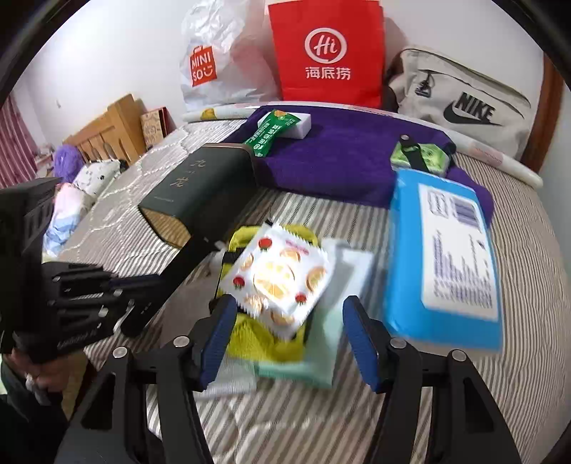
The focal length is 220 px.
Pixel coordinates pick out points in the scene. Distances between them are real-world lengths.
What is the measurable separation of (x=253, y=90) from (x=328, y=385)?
53.1 cm

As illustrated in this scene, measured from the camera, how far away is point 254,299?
0.141 m

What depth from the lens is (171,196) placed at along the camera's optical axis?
17.7cm

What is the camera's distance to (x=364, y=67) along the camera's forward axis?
0.314 metres

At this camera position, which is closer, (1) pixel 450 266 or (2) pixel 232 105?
(1) pixel 450 266

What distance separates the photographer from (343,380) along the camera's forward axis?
133 millimetres

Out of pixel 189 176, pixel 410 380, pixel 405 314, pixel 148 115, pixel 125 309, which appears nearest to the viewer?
pixel 410 380

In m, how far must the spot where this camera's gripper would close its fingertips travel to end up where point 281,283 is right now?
0.017

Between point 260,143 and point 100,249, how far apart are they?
0.293 m

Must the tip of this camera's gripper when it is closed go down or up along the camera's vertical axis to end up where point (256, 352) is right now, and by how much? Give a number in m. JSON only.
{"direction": "down", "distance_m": 0.032}

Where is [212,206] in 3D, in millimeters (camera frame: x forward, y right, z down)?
(190, -71, -33)

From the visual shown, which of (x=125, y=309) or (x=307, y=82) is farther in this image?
(x=307, y=82)

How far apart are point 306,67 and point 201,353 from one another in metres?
0.505

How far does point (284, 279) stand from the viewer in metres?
0.141

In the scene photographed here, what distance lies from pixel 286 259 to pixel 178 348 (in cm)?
9.2

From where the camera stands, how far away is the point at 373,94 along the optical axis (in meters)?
0.357

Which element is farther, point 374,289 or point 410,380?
point 374,289

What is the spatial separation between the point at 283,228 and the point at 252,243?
0.082 ft

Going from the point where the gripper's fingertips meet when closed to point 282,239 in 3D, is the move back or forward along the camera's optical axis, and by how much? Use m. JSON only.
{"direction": "forward", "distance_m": 0.024}

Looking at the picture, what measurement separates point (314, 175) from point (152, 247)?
206 millimetres

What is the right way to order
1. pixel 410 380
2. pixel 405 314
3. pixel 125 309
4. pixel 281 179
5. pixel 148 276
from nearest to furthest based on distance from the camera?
1. pixel 410 380
2. pixel 405 314
3. pixel 125 309
4. pixel 148 276
5. pixel 281 179

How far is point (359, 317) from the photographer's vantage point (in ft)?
0.310

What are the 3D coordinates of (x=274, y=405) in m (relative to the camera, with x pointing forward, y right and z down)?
(0.127, -0.012, 0.117)

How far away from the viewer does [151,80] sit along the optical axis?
55.2cm

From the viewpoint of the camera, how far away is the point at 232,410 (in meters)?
0.125

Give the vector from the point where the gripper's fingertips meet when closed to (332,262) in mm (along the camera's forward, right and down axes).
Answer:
(11, 26, -23)

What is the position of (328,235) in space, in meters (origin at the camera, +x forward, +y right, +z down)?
(0.214, 0.038, -0.007)
